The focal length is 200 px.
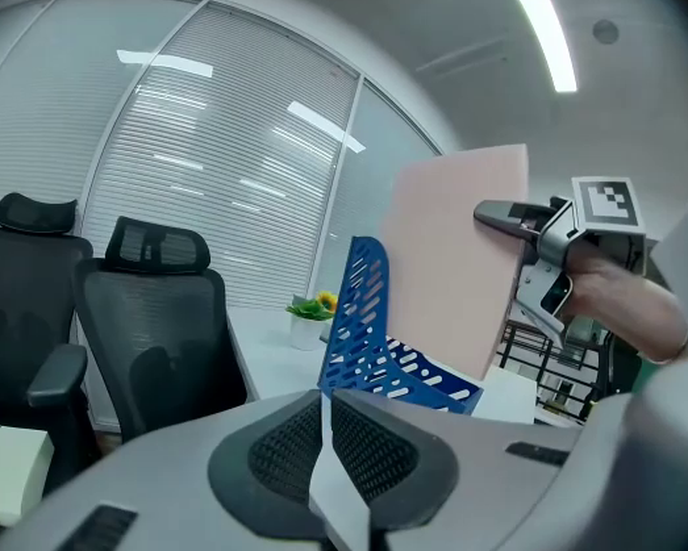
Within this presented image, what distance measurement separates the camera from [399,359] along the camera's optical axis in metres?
0.32

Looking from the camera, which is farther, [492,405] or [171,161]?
[171,161]

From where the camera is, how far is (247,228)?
2.622 feet

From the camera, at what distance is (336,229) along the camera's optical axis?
1.10 metres

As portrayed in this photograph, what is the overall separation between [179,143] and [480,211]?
39.41 inches

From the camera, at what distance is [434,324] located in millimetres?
242

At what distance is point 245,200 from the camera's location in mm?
777

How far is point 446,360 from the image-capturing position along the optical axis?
21.9 cm

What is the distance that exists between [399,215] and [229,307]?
0.76 meters

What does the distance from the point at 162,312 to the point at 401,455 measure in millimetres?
673

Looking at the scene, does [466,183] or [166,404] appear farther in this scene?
[166,404]

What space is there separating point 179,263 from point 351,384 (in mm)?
655

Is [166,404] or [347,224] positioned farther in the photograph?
[347,224]

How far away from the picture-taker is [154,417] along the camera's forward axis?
0.999ft

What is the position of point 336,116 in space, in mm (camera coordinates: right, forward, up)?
(-27, 999, 925)

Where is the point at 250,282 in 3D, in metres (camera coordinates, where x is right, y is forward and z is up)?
(-0.418, 0.829, -0.025)

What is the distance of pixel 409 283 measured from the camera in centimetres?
28.3

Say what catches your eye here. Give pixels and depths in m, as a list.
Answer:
- folder [458,250]: 0.238 m
- file holder [359,332]: 0.306 m
